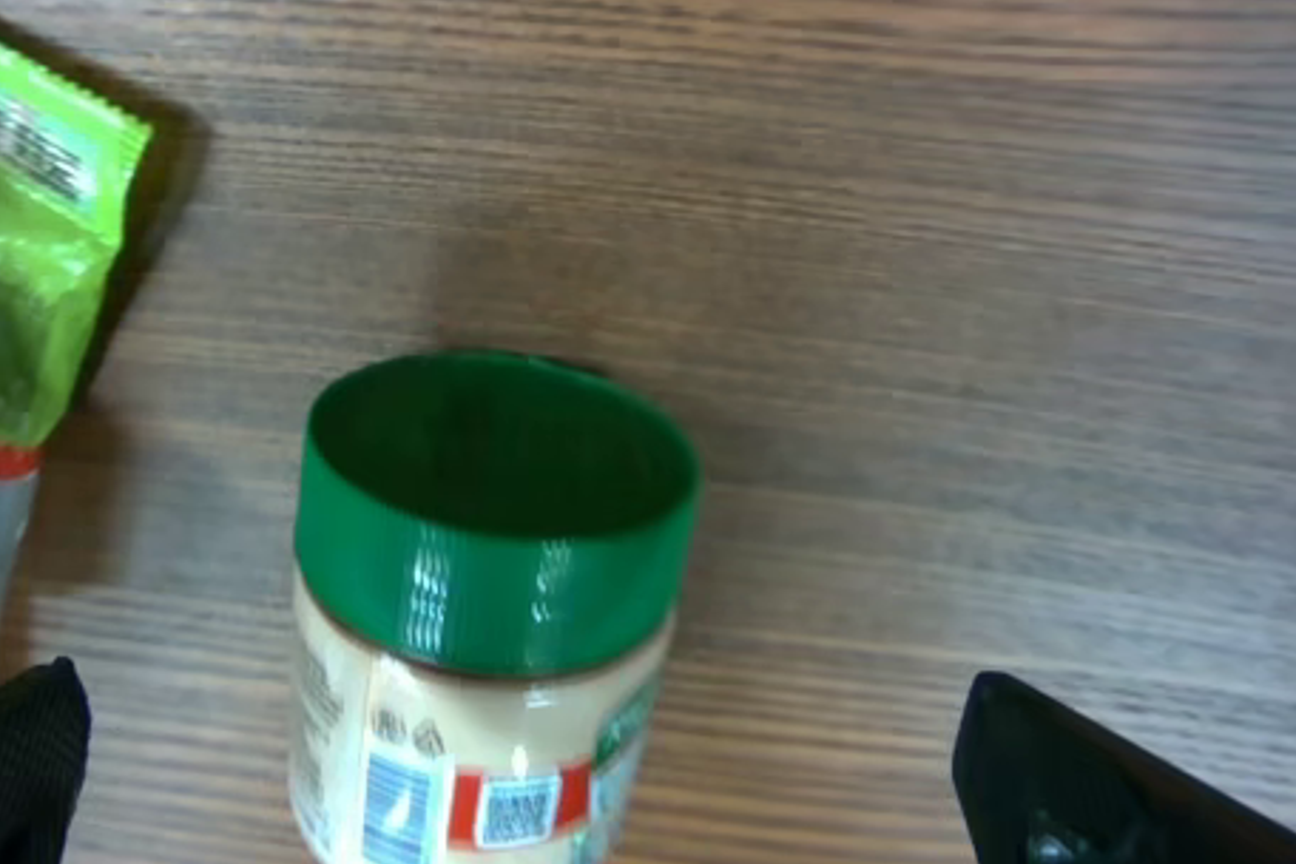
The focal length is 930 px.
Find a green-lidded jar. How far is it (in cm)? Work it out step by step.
Position in the image: (501, 476)
Edges: (297, 616), (672, 625)
Span in pixels = sqrt((672 - 297)^2 + (625 - 616)^2) = 375 px
True span ≈ 5.9 cm
Depth = focal length * true span / span in pixels = 930 * 5.9 / 375 = 14.6 cm
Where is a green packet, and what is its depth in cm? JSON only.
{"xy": [1, 152], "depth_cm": 17.1}
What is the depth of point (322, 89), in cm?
16.9
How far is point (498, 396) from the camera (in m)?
0.16
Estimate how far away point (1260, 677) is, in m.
0.19
